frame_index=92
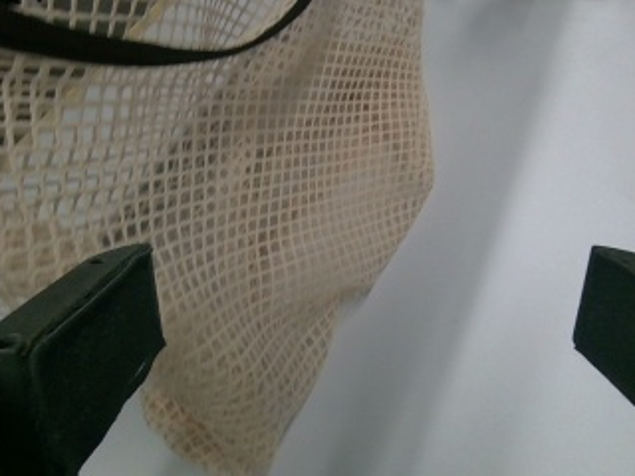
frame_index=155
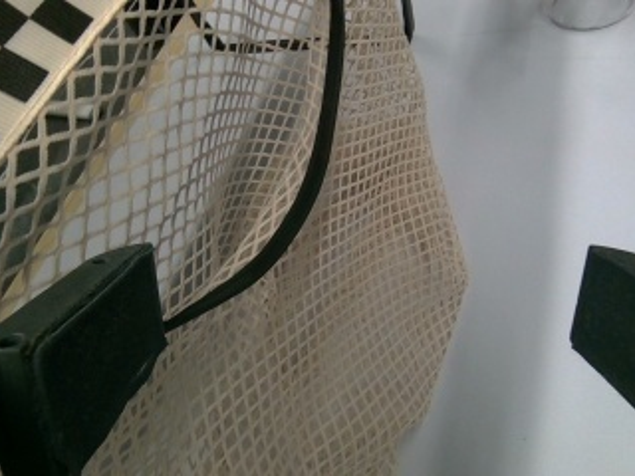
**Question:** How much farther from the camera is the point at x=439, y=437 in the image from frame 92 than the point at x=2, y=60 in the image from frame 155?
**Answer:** 94 millimeters

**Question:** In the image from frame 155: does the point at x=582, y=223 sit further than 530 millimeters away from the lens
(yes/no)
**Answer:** no

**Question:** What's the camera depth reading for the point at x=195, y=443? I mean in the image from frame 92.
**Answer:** approximately 195 millimeters

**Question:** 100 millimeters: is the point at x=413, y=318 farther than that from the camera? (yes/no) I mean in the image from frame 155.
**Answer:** yes

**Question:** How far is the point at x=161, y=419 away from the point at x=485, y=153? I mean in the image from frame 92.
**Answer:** approximately 226 millimeters

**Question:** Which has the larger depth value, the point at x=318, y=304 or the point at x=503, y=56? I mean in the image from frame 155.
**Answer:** the point at x=503, y=56

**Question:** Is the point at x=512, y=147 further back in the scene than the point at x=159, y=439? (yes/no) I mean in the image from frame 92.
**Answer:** yes

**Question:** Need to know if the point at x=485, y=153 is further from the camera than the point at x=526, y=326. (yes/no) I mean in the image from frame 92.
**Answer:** yes

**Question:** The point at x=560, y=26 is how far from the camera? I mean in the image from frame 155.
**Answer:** approximately 300 millimeters

